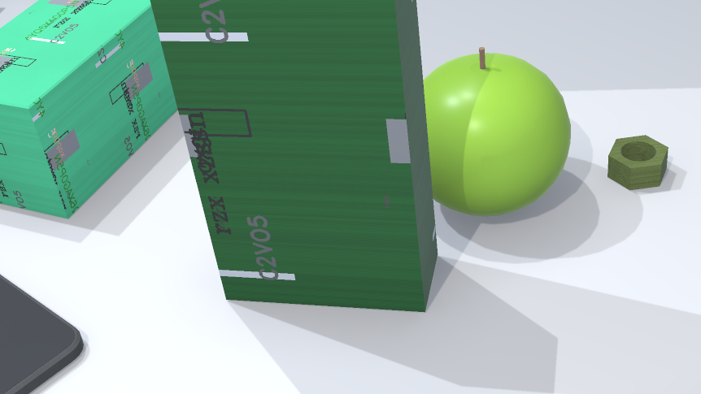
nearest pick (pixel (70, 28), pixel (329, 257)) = pixel (329, 257)
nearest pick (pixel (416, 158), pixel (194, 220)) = pixel (416, 158)
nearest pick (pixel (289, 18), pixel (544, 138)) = pixel (289, 18)
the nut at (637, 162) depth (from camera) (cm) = 50.4
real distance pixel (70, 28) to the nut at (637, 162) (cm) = 30.6
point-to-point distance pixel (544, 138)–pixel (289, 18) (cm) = 14.3
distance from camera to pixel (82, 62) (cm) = 53.2
